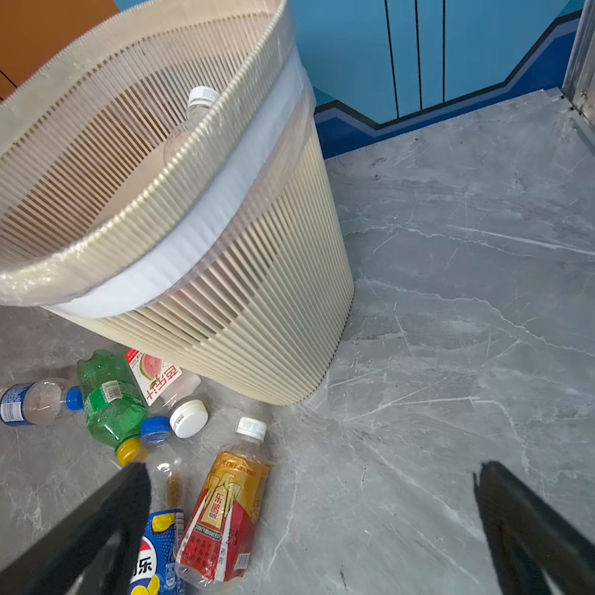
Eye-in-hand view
Which way must you shift to be aligned with the cream slatted bin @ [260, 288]: left or right?
[A] left [B] right
[A]

Which way must you shift to be aligned with the blue-labelled cola bottle @ [156, 551]: left or right?
[A] right [B] left
[B]

Which way must you shift to be aligned with the white watermelon-labelled bottle @ [162, 381]: left or right?
[A] left [B] right
[A]

Which way must you shift to be aligned with the orange-labelled bottle @ [228, 505]: left or right?
[A] left [B] right
[A]

Which way must you shift to be aligned with the green bottle @ [109, 402]: left or right?
[A] left [B] right
[A]

